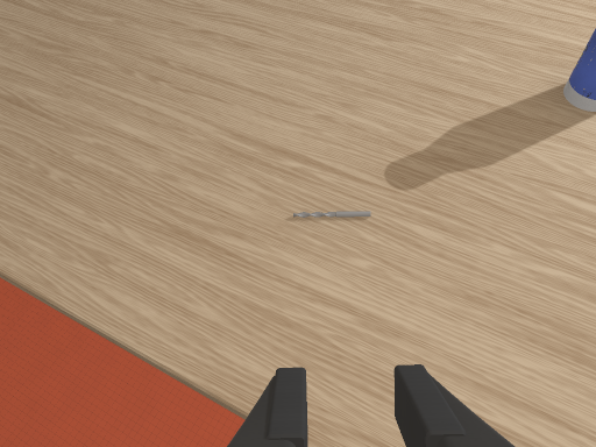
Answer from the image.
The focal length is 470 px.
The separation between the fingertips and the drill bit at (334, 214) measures 315 millimetres.
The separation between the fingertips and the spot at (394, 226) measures 315 millimetres.
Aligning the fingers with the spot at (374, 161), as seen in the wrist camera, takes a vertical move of 71 millimetres up.
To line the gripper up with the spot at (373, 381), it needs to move 39 millimetres to the right.
